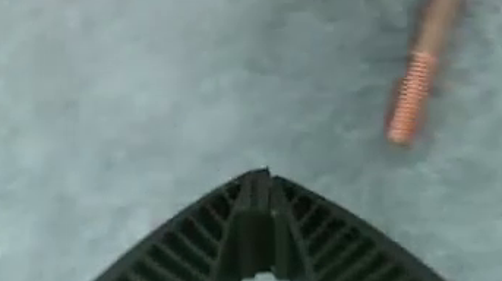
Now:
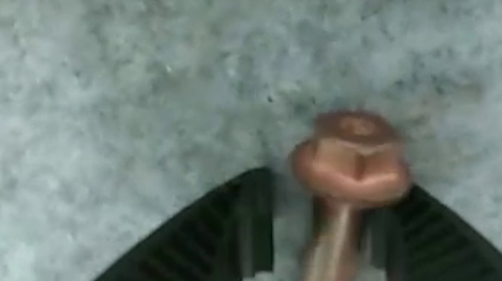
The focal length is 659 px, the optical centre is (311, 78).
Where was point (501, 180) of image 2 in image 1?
out of view
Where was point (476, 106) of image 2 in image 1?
out of view
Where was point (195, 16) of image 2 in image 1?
out of view
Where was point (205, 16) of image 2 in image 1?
out of view
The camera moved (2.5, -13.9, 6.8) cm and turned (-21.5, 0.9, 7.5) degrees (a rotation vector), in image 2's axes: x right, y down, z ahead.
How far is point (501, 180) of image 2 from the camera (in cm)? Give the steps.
In image 1: out of view, so can't triangulate
Estimated depth ≈ 12.2 cm
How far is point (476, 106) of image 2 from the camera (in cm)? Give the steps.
In image 1: out of view, so can't triangulate
Estimated depth ≈ 11.8 cm
